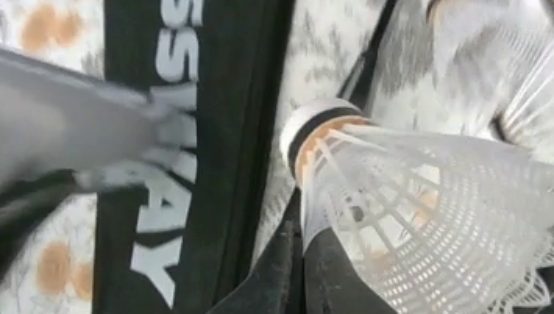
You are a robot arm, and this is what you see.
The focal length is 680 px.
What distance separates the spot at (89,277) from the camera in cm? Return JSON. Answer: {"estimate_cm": 49.3}
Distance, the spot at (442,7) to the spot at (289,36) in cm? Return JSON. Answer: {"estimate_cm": 10.7}
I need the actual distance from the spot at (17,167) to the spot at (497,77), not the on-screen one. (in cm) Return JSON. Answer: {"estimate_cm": 24.8}
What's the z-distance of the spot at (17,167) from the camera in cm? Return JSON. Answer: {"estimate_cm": 23.0}
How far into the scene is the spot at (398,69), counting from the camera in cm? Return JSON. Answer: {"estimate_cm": 39.6}
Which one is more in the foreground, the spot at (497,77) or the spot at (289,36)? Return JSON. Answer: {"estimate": "spot at (497,77)"}
